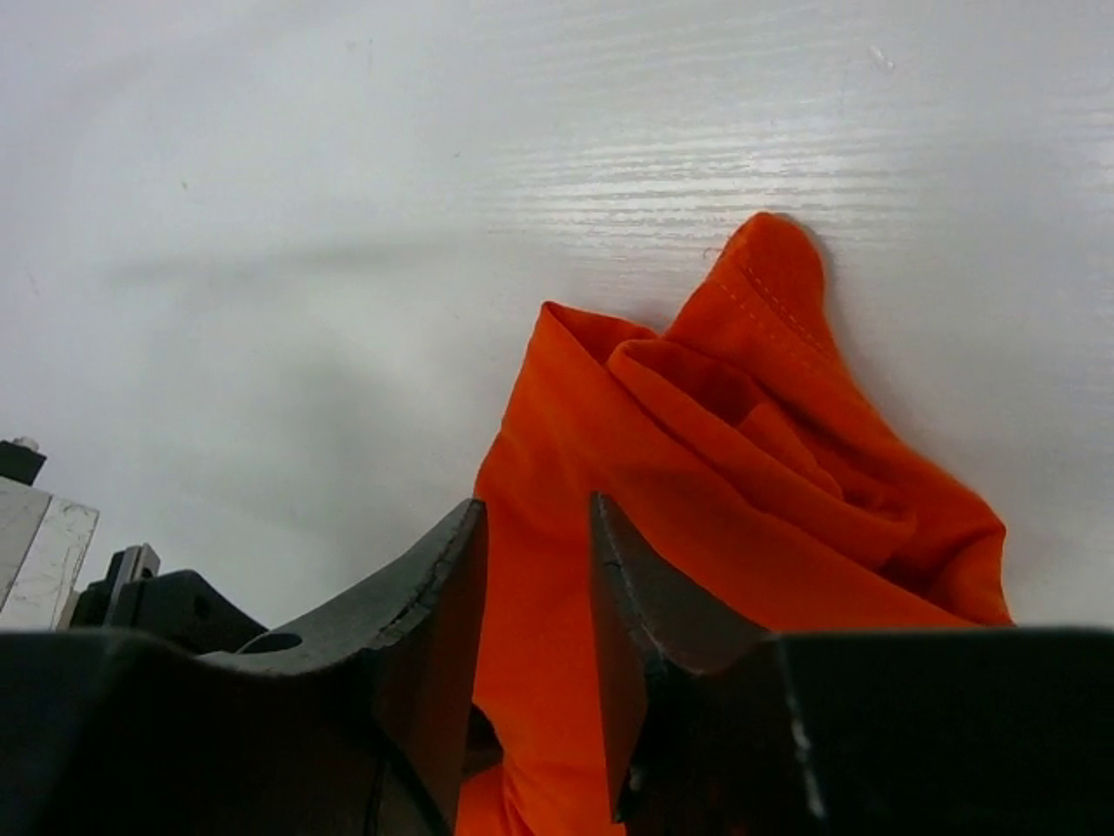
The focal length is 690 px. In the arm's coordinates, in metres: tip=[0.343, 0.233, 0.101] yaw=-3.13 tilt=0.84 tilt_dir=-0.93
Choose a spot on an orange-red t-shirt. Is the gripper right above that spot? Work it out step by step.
Orange-red t-shirt: at (749, 471)
Where the gripper would land: (616, 471)
Error right in the image ≈ 0.032 m
Error up in the image ≈ 0.004 m
Image right, in the arm's axes = (cos(yaw), sin(yaw)) = (cos(-3.13), sin(-3.13)) = (-1.000, -0.012)
Image up, in the arm's axes = (-sin(yaw), cos(yaw)) = (0.012, -1.000)
Move = error right * image right + error up * image up = 0.032 * (-1.000, -0.012) + 0.004 * (0.012, -1.000) = (-0.032, -0.004) m
Goal = tip + move = (0.343, 0.233) + (-0.032, -0.004) = (0.311, 0.229) m
Length of the move = sqrt((-0.032)^2 + (-0.004)^2) = 0.032 m
Lined up (within 0.02 m)? 0.032 >= 0.02, so no
